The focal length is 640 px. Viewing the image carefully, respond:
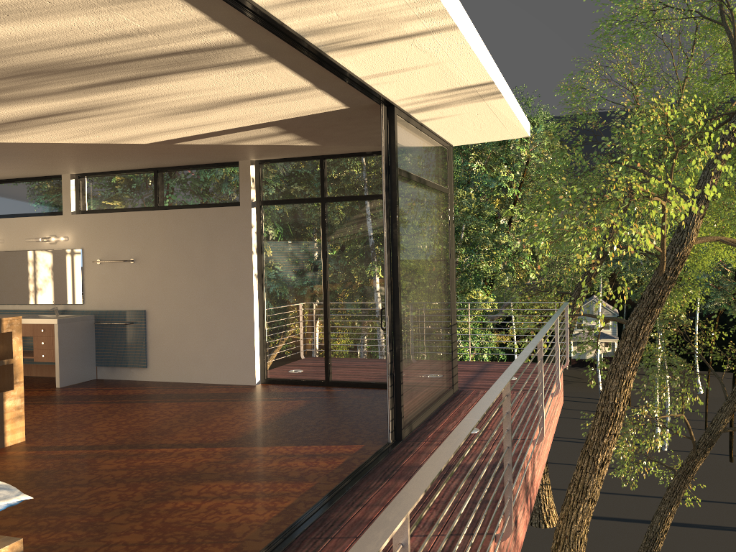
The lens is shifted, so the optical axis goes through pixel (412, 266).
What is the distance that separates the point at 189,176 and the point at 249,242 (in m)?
1.13

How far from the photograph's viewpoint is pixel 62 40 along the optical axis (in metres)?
2.85

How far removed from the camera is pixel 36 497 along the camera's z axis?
372 cm

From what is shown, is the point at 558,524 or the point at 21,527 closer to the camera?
the point at 21,527

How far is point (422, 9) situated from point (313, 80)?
97 centimetres

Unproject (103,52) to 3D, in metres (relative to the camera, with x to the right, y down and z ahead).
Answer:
(-1.48, -1.03, 3.04)

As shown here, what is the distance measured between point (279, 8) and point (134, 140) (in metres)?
2.12

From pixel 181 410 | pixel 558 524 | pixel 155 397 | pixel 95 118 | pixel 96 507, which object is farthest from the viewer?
pixel 558 524

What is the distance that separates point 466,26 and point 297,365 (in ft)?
14.3

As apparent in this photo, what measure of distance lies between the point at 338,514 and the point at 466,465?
1.06 meters

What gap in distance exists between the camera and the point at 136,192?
750 cm

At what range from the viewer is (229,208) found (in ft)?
23.1

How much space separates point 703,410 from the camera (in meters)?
53.6

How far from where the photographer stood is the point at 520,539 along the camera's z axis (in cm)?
396

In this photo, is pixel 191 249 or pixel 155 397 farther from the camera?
pixel 191 249

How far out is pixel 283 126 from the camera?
4810 mm

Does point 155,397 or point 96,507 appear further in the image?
point 155,397

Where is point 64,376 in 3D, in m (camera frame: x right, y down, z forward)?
(-3.91, 1.23, 7.14)

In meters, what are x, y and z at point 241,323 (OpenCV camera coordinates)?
(-1.89, 0.63, 7.02)

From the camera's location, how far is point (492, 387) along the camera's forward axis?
2820mm

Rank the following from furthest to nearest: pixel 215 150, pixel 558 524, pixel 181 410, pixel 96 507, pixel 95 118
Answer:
pixel 558 524
pixel 181 410
pixel 215 150
pixel 95 118
pixel 96 507

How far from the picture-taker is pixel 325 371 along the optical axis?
270 inches

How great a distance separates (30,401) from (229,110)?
4.19 meters
